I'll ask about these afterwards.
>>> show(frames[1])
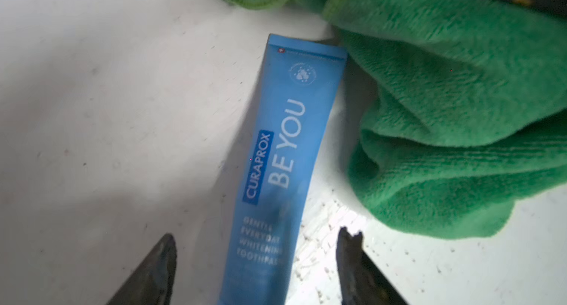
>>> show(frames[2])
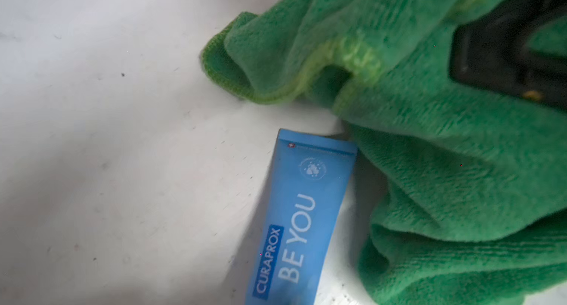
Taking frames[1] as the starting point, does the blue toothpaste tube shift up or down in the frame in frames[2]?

Down

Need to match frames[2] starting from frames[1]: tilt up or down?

Up

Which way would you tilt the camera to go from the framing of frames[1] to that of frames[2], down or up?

Up

